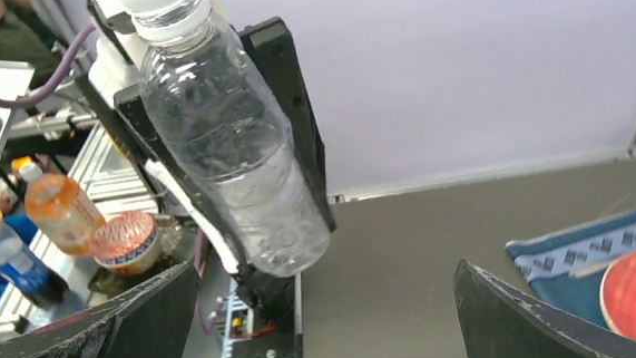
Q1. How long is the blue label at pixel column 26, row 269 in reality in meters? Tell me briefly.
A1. That's around 0.07 meters.

